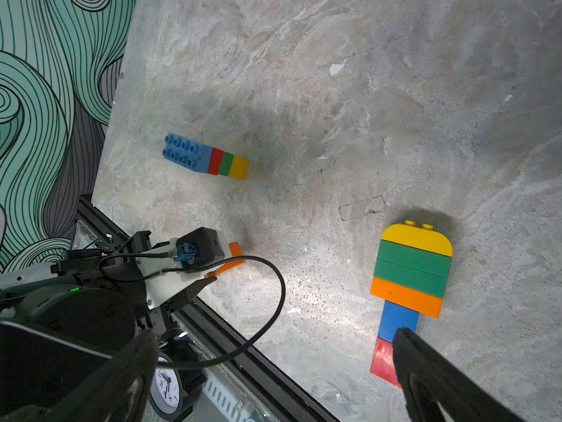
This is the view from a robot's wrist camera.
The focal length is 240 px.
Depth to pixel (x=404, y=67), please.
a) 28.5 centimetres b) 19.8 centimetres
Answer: a) 28.5 centimetres
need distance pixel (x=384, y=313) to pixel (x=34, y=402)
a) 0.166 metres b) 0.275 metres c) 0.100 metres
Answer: b) 0.275 metres
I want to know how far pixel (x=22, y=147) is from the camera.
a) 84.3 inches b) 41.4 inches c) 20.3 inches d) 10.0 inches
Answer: c) 20.3 inches
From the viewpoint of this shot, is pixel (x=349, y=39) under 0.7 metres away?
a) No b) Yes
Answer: b) Yes
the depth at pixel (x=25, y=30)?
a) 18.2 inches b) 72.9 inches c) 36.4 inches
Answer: a) 18.2 inches
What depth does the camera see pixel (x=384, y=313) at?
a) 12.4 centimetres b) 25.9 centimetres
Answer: b) 25.9 centimetres
